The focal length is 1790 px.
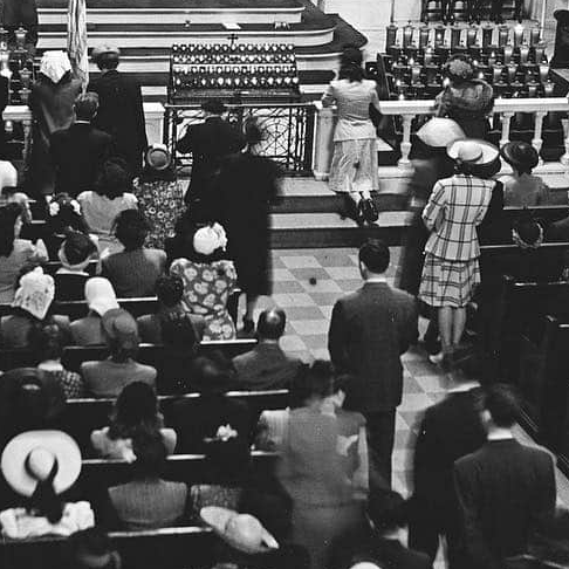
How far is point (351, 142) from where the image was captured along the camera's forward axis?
1228 centimetres

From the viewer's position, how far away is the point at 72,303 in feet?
27.3

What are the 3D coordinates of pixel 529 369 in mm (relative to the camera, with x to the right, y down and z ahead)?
(1304, 451, 9573)

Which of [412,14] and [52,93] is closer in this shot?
[52,93]

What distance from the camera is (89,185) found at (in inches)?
396

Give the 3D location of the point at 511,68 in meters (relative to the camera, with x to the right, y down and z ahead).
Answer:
(2.03, -1.94, 16.10)

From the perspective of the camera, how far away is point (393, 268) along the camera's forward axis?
12.2 m

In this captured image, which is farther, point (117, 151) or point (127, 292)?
point (117, 151)

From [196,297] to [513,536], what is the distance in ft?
8.15

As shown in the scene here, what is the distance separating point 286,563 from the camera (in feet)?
20.9

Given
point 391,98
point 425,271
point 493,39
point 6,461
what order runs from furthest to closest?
point 493,39
point 391,98
point 425,271
point 6,461

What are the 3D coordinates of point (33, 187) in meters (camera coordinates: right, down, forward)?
(-1.55, -0.60, 11.06)

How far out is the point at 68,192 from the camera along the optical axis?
10035 millimetres

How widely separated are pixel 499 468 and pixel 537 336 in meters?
3.44

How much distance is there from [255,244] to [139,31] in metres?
7.48

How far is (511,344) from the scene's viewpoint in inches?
389

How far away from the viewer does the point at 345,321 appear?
25.3ft

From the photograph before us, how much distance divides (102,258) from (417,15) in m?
10.9

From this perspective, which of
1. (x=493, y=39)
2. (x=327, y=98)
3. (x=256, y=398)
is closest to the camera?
(x=256, y=398)

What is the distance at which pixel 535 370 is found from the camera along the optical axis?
9.47 metres

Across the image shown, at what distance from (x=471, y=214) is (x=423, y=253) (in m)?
0.45

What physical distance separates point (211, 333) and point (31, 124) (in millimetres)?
3413

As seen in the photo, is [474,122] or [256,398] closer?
[256,398]
